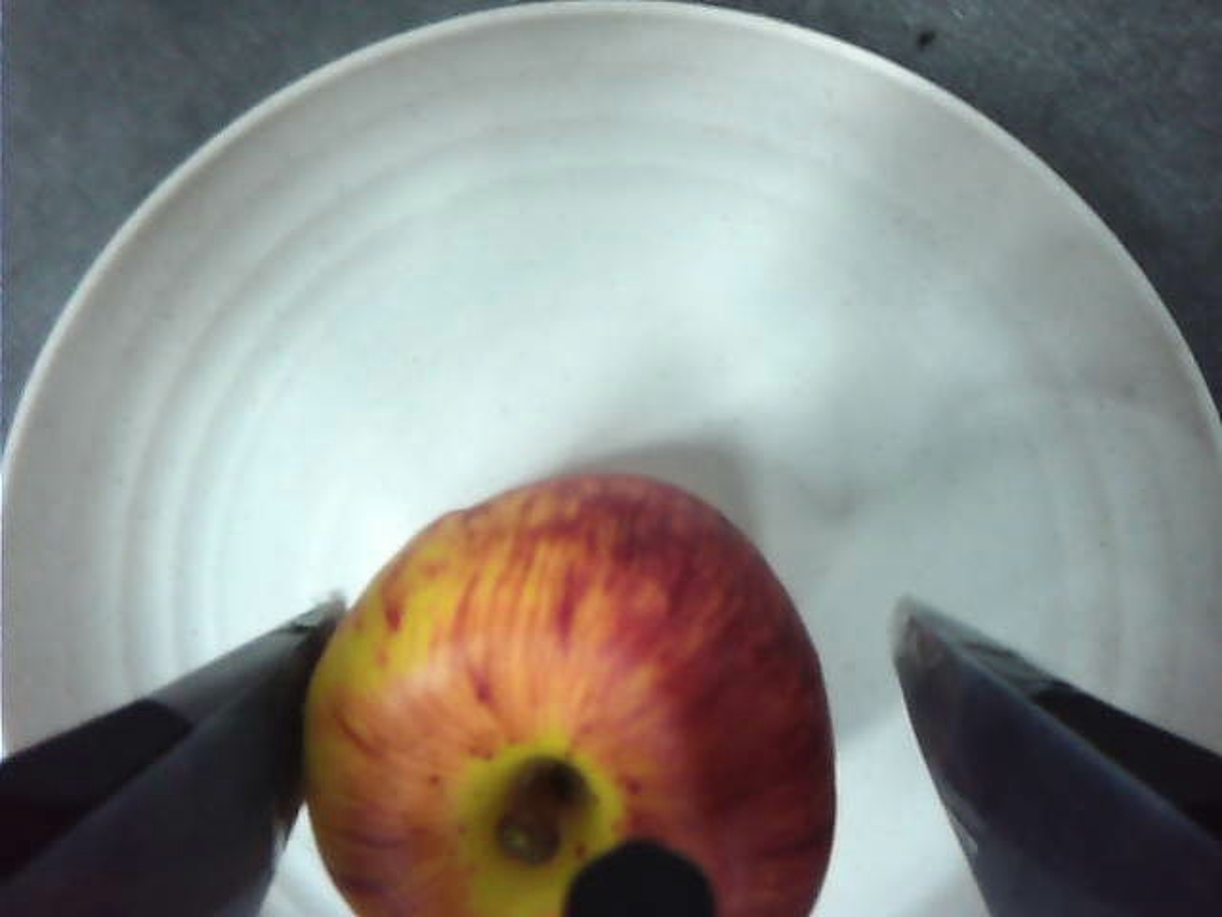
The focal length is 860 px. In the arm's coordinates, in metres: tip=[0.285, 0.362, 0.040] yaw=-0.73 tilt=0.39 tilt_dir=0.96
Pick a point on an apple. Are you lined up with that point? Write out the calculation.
Apple: at (571, 690)
Where the gripper would land: (625, 622)
Error right in the image ~ -0.004 m
Error up in the image ~ 0.000 m
Image right, in the arm's axes = (cos(yaw), sin(yaw)) = (cos(-0.73), sin(-0.73)) = (0.745, -0.667)
Image up, in the arm's axes = (-sin(yaw), cos(yaw)) = (0.667, 0.745)
Move = error right * image right + error up * image up = -0.004 * (0.745, -0.667) + 0.000 * (0.667, 0.745) = (-0.003, 0.003) m
Target = tip + move = (0.285, 0.362) + (-0.003, 0.003) = (0.282, 0.365) m
Distance to move = sqrt((-0.003)**2 + 0.003**2) = 0.004 m
Lined up (within 0.02 m)? 0.004 < 0.02, so yes
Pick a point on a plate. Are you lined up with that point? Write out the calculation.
Plate: at (571, 232)
Where the gripper would land: (625, 622)
Error right in the image ~ -0.012 m
Error up in the image ~ 0.066 m
Image right, in the arm's axes = (cos(yaw), sin(yaw)) = (cos(-0.73), sin(-0.73)) = (0.745, -0.667)
Image up, in the arm's axes = (-sin(yaw), cos(yaw)) = (0.667, 0.745)
Move = error right * image right + error up * image up = -0.012 * (0.745, -0.667) + 0.066 * (0.667, 0.745) = (0.035, 0.057) m
Target = tip + move = (0.285, 0.362) + (0.035, 0.057) = (0.320, 0.419) m
Distance to move = sqrt(0.035**2 + 0.057**2) = 0.067 m
Lined up (within 0.02 m)? 0.067 >= 0.02, so no
